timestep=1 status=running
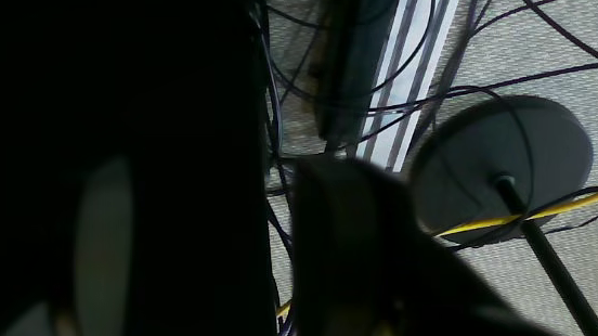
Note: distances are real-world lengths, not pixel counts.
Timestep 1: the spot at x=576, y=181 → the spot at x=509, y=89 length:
6.7 inches
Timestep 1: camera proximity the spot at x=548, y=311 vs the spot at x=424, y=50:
the spot at x=424, y=50
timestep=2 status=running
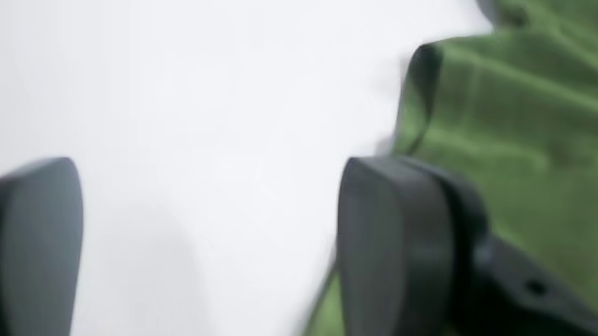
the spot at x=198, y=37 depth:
11.4 inches
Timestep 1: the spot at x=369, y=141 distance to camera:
27.3 inches
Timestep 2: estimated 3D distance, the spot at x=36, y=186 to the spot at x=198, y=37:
8.2 inches
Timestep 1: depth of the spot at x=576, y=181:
31.4 inches
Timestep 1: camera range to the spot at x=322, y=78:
25.6 inches
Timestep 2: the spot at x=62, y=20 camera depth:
11.9 inches
